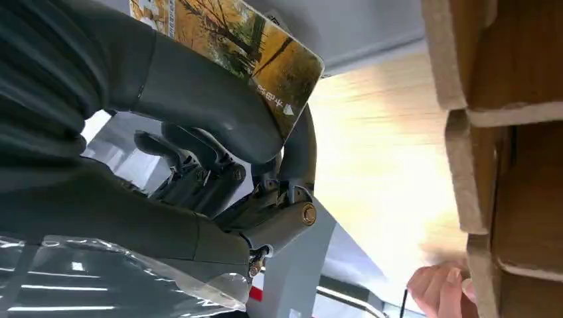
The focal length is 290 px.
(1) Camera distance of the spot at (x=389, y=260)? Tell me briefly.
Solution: Close to 38.6 cm.
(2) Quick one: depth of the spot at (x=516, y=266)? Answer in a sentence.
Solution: That's 5.1 cm.
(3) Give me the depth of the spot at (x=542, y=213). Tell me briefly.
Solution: 5.4 cm.
